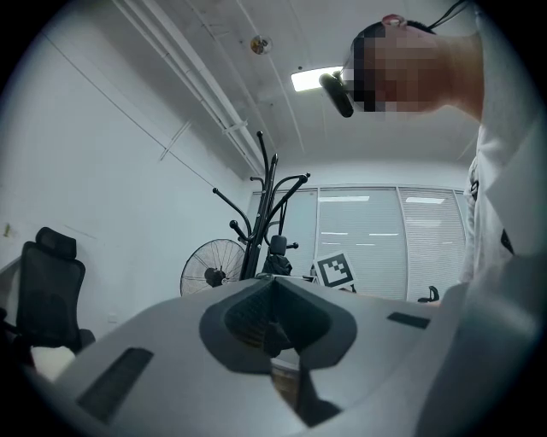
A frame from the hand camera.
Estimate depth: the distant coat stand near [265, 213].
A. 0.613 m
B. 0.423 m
B
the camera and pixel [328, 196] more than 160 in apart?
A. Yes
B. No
B
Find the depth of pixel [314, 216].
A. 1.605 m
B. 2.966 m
A
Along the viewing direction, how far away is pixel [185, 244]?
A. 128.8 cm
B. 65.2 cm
A
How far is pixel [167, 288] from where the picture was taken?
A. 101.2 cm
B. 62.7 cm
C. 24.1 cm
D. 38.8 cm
A
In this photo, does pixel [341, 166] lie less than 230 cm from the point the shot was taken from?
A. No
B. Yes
B
